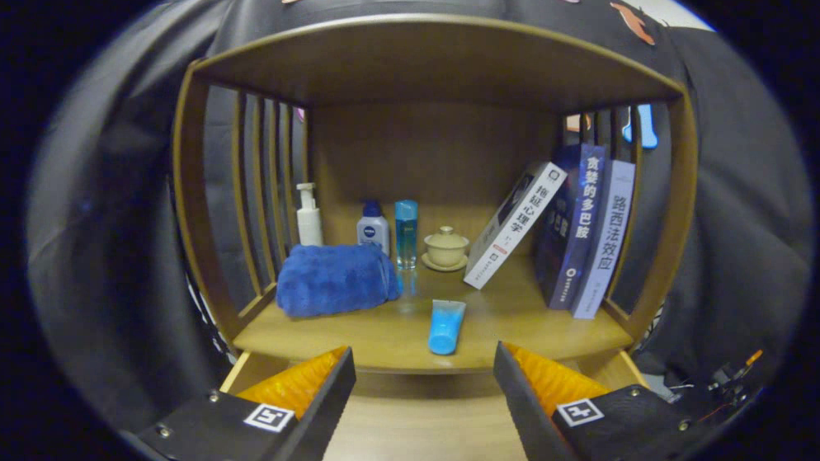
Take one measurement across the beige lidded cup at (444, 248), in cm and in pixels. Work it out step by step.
Physical size ≈ 7.6 cm
Edges: (425, 245), (466, 253)
Apparent size = √((466 - 425)² + (253 - 245)²) = 42 px
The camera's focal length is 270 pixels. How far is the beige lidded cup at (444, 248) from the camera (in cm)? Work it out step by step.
Depth = focal length × physical size / apparent size = 270 × 7.6 / 42 = 48.9 cm
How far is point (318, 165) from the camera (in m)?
0.52
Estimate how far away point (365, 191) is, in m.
0.54
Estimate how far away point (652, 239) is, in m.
0.65
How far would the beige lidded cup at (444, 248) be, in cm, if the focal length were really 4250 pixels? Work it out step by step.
Depth = focal length × physical size / apparent size = 4250 × 7.6 / 42 = 769.0 cm
